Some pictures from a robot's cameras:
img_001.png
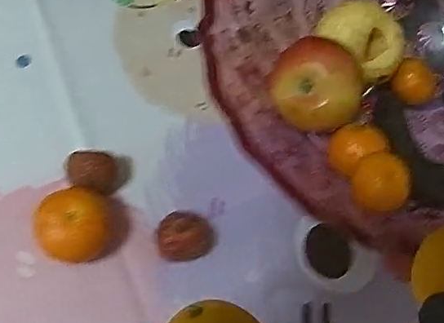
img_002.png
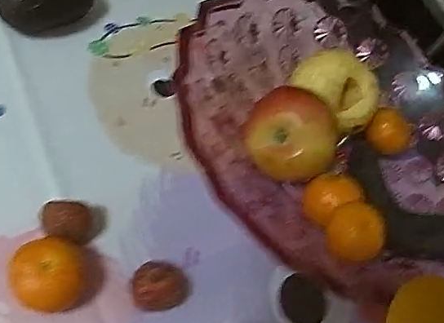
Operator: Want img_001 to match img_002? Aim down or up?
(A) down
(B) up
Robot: B
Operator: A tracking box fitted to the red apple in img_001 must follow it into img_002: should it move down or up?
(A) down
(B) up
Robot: A
